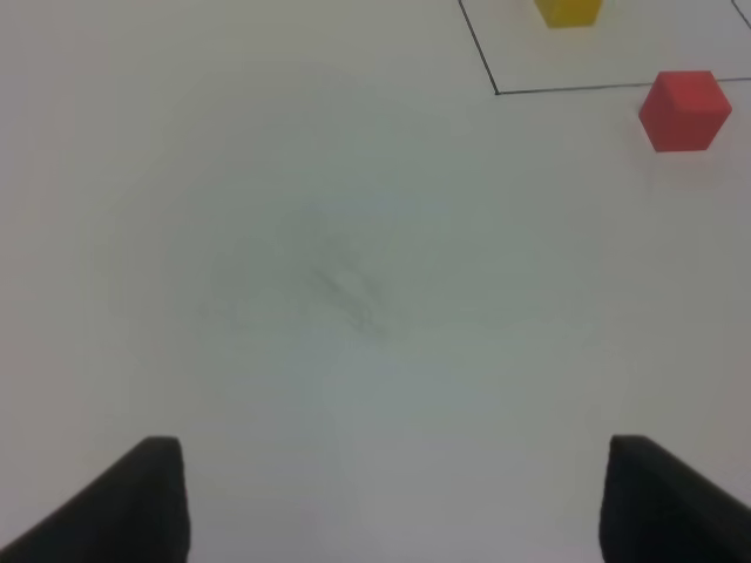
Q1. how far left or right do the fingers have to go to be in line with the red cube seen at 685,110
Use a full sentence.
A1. Compared with the fingertips, the red cube seen at 685,110 sits off to the side by 18.2 centimeters right.

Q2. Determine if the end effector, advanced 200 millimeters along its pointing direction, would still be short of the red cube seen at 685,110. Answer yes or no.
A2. Yes.

